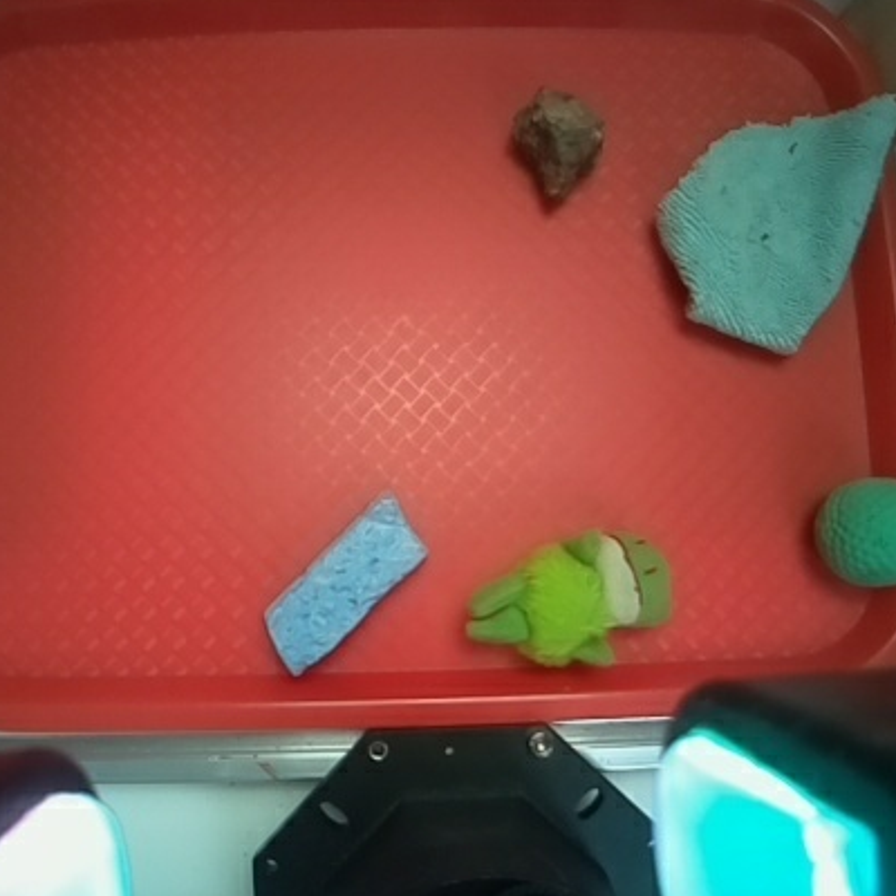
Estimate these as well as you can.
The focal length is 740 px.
(1) How long is it, the blue sponge located at (346, 583) (m)? Use a full sentence.
Solution: Measured along its longest side, the blue sponge located at (346, 583) is about 0.068 m.
(2) Which is more close to camera, the pale teal cloth located at (771, 218) or the green ball located at (879, 532)? Use a full sentence.
Solution: Of the two, the pale teal cloth located at (771, 218) and the green ball located at (879, 532), the one nearest the camera is the green ball.
(3) What's the minimum gripper opening that fits around the blue sponge located at (346, 583) (m)? Use a full sentence.
Solution: The real width of the blue sponge located at (346, 583) is roughly 0.027 m.
(4) Depth estimate for the blue sponge located at (346, 583), please. Use m. Use a full sentence.
Solution: The z-distance from the camera to the blue sponge located at (346, 583) is 0.268 m.
(5) Find the depth of the red tray located at (171, 321). Use m. Use a full sentence.
Solution: The estimated depth of the red tray located at (171, 321) from the camera is 0.290 m.
